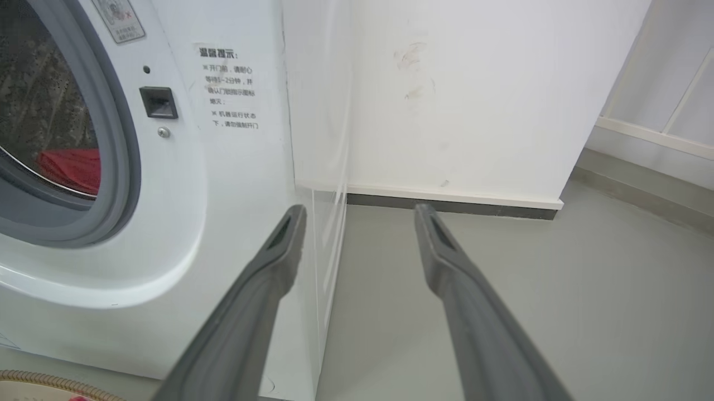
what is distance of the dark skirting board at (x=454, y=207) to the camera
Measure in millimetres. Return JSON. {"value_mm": 887}
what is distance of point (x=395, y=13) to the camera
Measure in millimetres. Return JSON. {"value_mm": 640}
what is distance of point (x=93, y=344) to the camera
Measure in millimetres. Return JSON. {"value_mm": 385}
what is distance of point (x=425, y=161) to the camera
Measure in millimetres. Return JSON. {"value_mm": 821}
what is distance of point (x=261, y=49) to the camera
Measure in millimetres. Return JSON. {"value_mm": 154}
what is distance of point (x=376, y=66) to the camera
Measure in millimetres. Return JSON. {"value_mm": 706}
